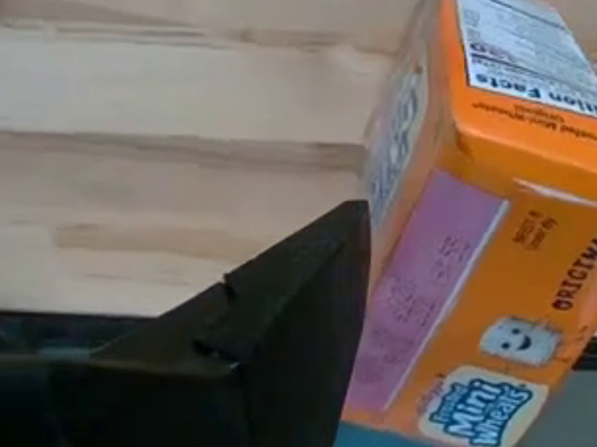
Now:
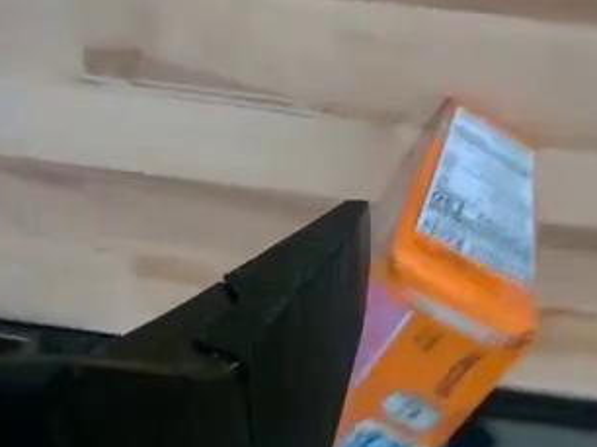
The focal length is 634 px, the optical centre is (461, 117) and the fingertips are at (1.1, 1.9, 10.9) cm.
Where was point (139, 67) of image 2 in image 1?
[5, 5]
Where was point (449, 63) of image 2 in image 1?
out of view
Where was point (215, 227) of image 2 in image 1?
[144, 185]
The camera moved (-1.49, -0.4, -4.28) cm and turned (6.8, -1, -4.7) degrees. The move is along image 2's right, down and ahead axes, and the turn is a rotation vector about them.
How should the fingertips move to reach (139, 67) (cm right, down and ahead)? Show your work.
In image 1: (5, 5)
Lens distortion: small
Corrected for the turn = (5, 5) rotated by (-6.8, 1, 4.7) degrees = (36, 47)
Parallax in x = 36 - 139 = -103 px
Pixels from centre = 36 - 461 = -425 px
Depth = (focal length · move right - pixels from centre · move ahead) / parallax = (634 · (-1.49) - (-425) · (-4.28)) / (-103) = (-944.66 - 1819) / (-103) = -2763.66 / (-103) = 26.8 cm
Right of the camera = (x - centre x) · depth / focal length = (139 - 461) · 26.8 / 634 = -13.6 cm
Down from the camera = (y - centre y) · depth / focal length = (67 - 117) · 26.8 / 634 = -2.1 cm
Offset = (right, down, depth) - fingertips = (-13.6, -2.1, 26.8) - (1.1, 1.9, 10.9) = (-14.7, -4.0, 15.9) cm
If I closed now, would that point be between the fingertips? no
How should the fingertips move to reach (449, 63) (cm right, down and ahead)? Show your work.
In image 1: out of view, so can't triangulate
Depth ≈ 25.9 cm
Right of the camera = (x - centre x) · depth / focal length = (449 - 461) · 25.9 / 634 = -0.5 cm
Down from the camera = (y - centre y) · depth / focal length = (63 - 117) · 25.9 / 634 = -2.2 cm
Offset = (right, down, depth) - fingertips = (-0.5, -2.2, 25.9) - (1.1, 1.9, 10.9) = (-1.6, -4.1, 15.0) cm
If I closed now, would that point be between the fingertips? no
